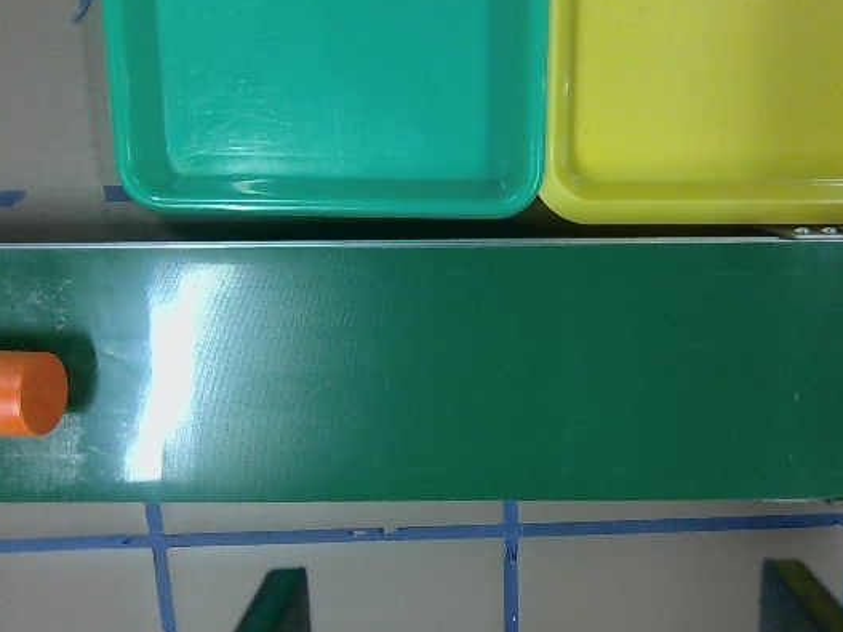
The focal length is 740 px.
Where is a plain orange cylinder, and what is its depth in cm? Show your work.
Pixel: (15, 392)
Opposite edges: (14, 352), (14, 436)
Span in pixels = 436 - 352 = 84 px
Actual span ~ 4.4 cm
Distance = focal length * actual span / span in pixels = 740 * 4.4 / 84 = 38.8 cm
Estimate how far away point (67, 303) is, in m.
0.413
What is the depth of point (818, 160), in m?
0.457
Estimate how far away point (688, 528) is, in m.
0.511
